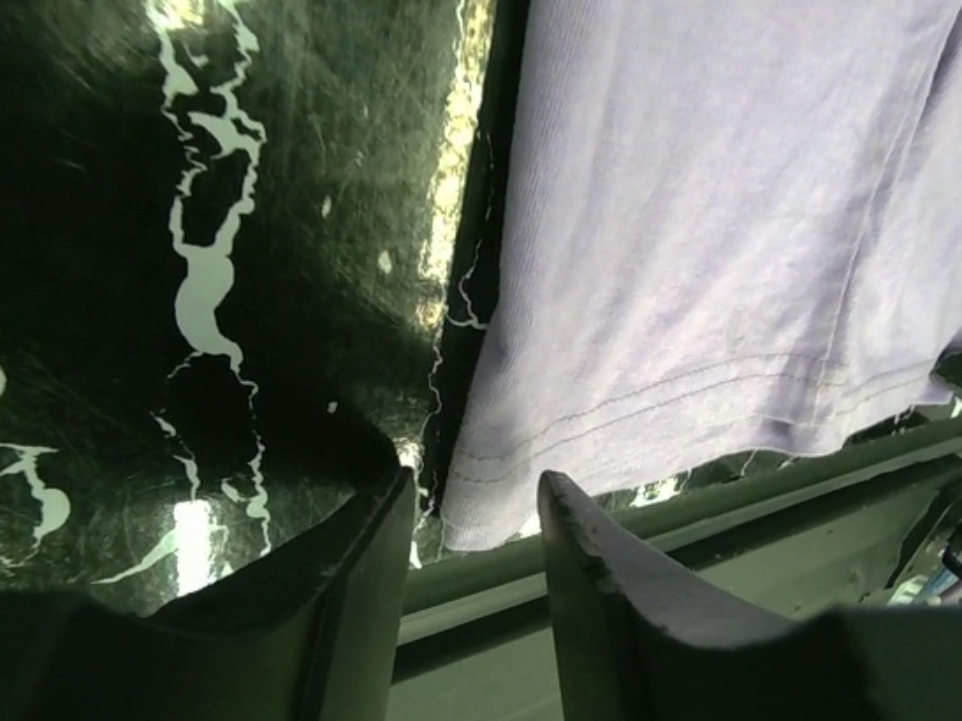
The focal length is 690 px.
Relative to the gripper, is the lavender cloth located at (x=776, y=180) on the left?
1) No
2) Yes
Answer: 1
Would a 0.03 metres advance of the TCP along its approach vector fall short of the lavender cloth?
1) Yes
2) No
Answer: 1
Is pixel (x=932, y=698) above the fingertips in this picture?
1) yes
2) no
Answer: 2
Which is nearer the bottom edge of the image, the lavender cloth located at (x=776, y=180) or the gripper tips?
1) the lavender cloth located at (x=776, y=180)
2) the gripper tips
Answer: 2
